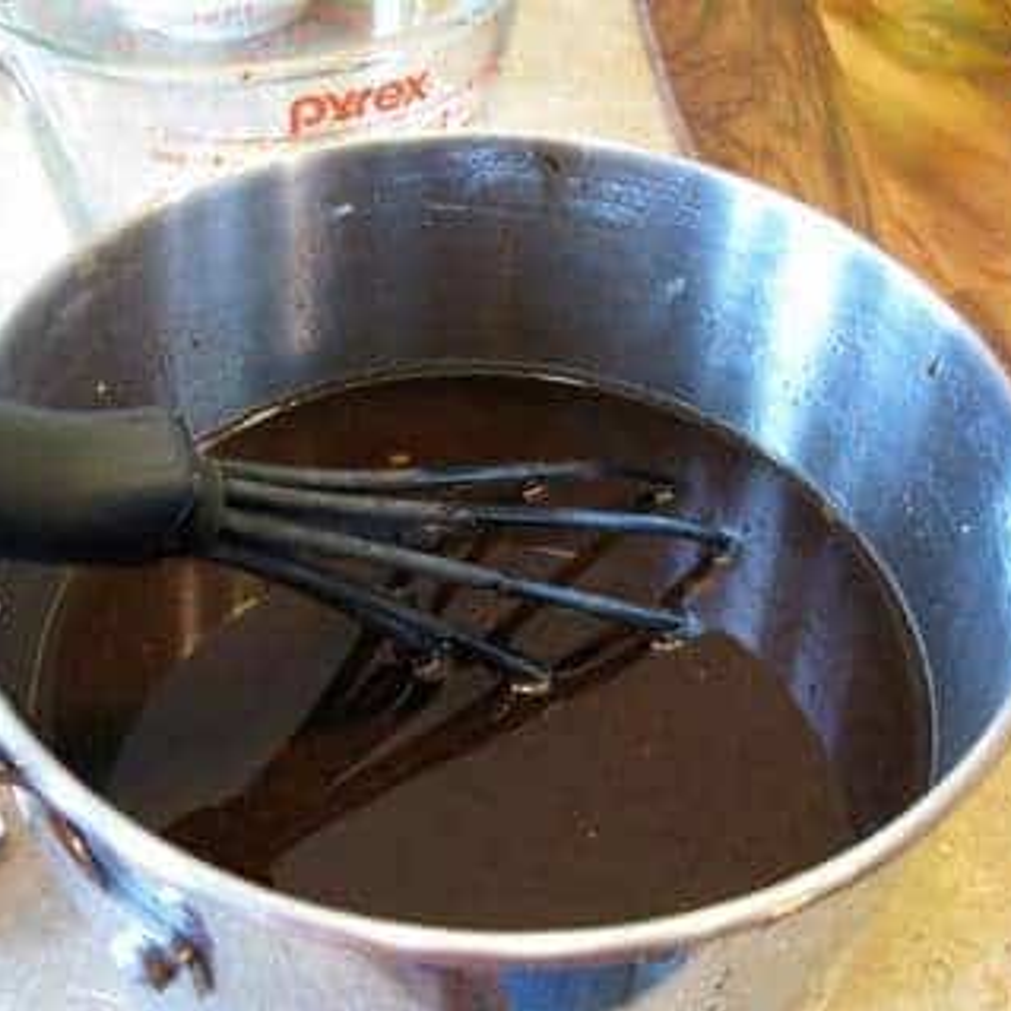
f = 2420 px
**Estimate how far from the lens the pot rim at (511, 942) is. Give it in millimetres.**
About 358 millimetres

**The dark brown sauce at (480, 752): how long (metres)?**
About 0.179 metres

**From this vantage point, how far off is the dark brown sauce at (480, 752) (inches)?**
About 18.9 inches

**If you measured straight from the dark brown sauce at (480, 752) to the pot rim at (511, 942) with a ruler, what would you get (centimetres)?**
About 12.4 centimetres

